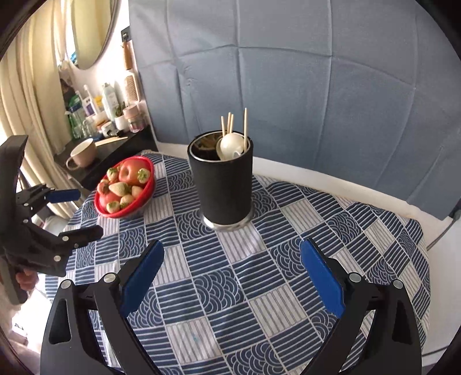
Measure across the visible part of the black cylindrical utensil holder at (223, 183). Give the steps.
True span ≈ 9.9 cm
Edges: (193, 180), (251, 180)
Apparent span = 251 − 193 = 58 px
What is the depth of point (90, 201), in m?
0.422
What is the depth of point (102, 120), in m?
0.611
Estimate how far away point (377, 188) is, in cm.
37.5
